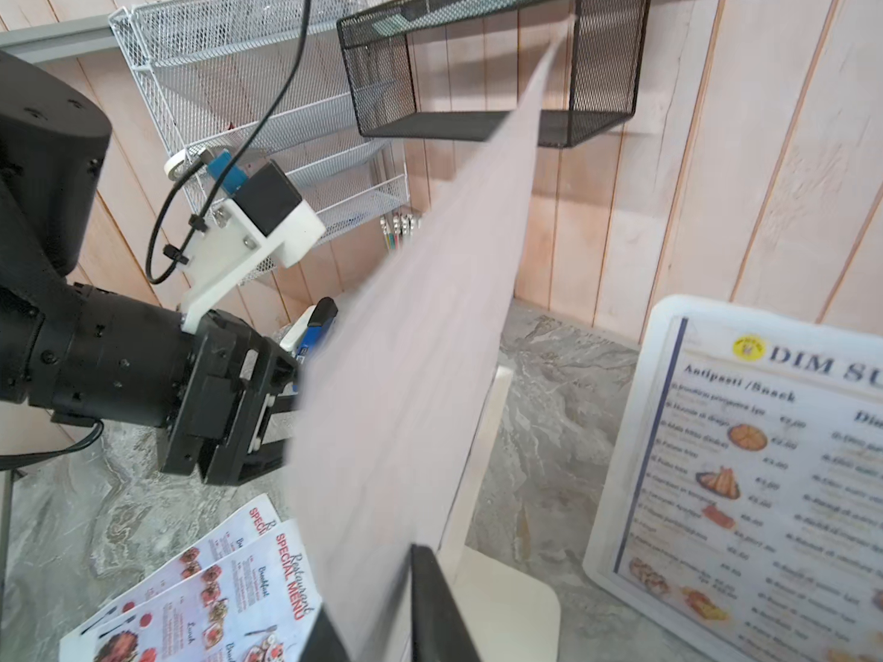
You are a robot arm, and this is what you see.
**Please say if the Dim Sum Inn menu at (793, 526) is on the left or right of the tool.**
Right

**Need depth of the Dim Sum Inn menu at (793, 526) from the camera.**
23.0cm

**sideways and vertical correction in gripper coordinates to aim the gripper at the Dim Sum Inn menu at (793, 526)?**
Right: 22.9cm, down: 10.3cm

